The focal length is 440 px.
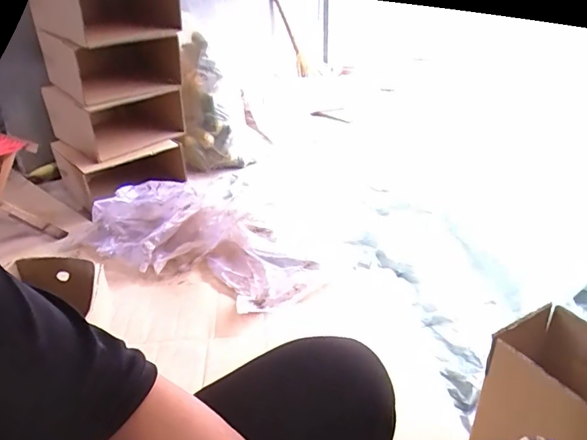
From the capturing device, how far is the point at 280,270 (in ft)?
3.92

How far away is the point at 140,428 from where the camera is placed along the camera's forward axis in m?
0.30

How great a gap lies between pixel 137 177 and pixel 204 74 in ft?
1.68

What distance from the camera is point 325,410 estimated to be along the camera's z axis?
401 millimetres

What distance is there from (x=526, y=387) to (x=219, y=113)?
1.58 metres

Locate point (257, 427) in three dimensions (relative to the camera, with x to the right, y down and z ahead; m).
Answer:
(-0.033, 0.194, 0.416)

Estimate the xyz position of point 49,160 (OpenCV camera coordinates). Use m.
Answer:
(-1.014, -0.247, 1.850)

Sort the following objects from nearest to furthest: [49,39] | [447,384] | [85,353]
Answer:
[85,353] → [447,384] → [49,39]

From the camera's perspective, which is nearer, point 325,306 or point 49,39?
point 325,306

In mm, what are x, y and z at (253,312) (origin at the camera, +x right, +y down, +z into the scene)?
(-97, 223, 1076)

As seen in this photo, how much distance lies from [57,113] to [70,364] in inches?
63.45

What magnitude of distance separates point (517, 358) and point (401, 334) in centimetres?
38.4

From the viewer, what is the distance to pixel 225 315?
1072 millimetres

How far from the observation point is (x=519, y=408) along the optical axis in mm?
615

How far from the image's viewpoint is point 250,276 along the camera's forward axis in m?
1.18

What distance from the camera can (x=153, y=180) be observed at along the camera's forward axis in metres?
1.49

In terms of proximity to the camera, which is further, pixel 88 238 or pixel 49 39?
pixel 49 39

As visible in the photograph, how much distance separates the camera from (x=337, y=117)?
8.725ft

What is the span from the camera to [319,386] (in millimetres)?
400

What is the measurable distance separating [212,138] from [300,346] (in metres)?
1.56

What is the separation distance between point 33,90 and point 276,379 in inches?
67.98

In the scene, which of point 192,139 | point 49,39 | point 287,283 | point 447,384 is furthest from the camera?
point 192,139

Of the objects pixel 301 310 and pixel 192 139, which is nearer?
pixel 301 310
